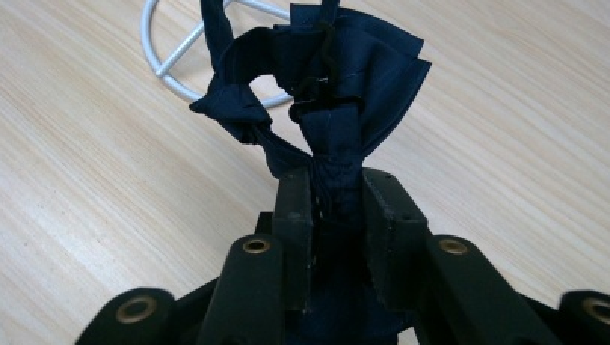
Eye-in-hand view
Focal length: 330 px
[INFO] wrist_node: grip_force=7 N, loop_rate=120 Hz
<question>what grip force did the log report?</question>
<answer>The log reported a grip force of 7 N.</answer>
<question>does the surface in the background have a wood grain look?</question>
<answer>Yes, it has a light wood grain pattern.</answer>
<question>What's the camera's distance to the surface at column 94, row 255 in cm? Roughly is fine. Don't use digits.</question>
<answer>eighteen centimetres</answer>
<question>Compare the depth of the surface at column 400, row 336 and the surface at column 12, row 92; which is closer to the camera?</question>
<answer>the surface at column 400, row 336</answer>
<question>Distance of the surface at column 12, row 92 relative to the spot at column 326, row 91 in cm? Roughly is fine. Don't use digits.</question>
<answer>twenty-three centimetres</answer>
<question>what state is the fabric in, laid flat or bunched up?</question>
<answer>bunched up</answer>
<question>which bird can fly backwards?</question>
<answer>hummingbird</answer>
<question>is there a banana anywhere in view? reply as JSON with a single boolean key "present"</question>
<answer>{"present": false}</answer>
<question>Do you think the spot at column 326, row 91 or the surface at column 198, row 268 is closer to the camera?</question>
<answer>the spot at column 326, row 91</answer>
